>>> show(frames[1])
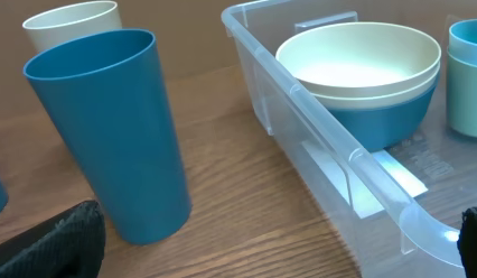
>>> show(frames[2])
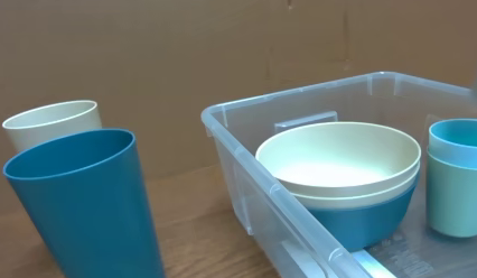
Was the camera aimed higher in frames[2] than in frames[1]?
yes

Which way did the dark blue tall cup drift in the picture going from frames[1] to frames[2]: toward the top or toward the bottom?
toward the bottom

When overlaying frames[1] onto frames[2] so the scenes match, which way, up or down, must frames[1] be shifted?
down

